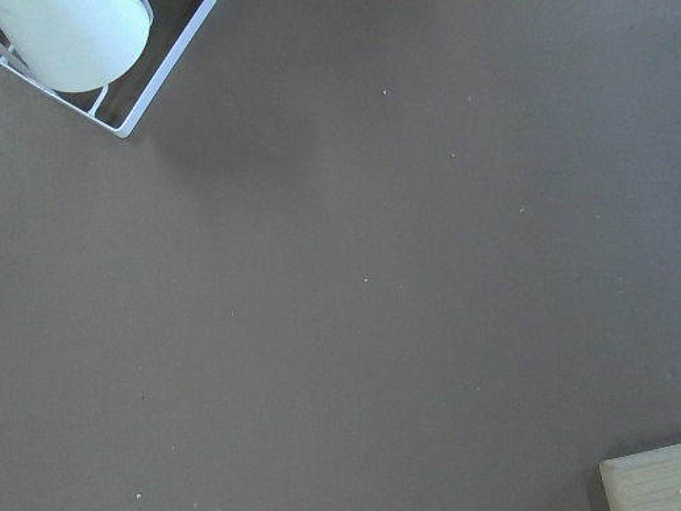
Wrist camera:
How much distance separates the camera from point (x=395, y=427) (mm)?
Approximately 404 mm.
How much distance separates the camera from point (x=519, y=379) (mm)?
Approximately 408 mm.
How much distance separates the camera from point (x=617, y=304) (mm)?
Approximately 416 mm.
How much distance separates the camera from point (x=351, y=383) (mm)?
Approximately 408 mm.
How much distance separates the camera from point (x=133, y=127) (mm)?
Approximately 436 mm.
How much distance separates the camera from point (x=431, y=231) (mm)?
Approximately 424 mm.
